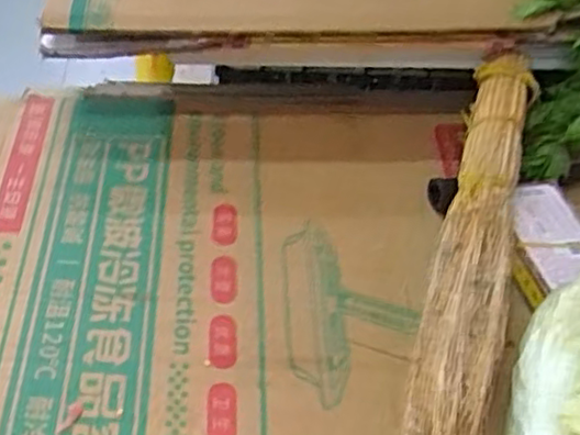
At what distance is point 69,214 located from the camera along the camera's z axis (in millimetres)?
551

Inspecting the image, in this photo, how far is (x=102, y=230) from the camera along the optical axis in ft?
1.773

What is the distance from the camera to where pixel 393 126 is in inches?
26.12

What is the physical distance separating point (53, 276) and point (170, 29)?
21.1 centimetres

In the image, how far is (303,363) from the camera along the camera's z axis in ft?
1.591

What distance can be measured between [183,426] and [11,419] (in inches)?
4.18

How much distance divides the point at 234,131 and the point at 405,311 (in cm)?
21.8

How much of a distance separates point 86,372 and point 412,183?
298mm

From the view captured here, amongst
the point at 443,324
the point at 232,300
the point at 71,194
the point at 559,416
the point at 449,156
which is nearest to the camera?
the point at 559,416

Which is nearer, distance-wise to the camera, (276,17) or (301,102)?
(276,17)

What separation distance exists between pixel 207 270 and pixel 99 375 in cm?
11.1

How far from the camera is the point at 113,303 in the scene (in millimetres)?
500

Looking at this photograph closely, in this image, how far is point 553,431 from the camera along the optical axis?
1.305 feet

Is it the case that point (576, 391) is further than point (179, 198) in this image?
No

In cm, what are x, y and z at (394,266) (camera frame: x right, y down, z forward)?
(7.4, 3.6, 54.8)

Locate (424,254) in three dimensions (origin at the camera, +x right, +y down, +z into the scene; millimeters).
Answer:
(97, 27, 562)

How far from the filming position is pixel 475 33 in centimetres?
60.8

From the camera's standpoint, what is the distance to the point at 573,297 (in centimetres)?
43.7

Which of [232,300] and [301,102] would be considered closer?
[232,300]

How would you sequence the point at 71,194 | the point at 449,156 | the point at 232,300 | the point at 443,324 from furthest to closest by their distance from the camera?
1. the point at 449,156
2. the point at 71,194
3. the point at 232,300
4. the point at 443,324

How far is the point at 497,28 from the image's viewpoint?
0.610m

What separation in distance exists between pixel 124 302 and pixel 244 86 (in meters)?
0.275

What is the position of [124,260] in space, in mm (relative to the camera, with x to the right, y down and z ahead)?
(-121, 32, 526)
